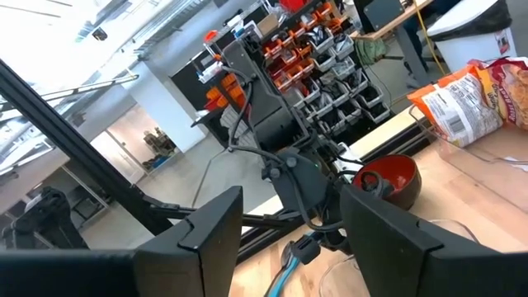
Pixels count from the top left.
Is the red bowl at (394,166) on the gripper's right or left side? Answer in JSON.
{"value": "right"}
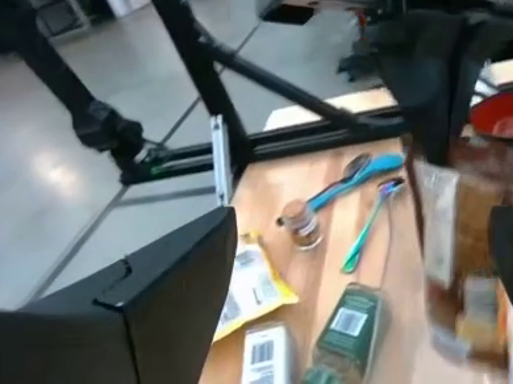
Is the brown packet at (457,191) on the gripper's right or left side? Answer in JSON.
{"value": "right"}
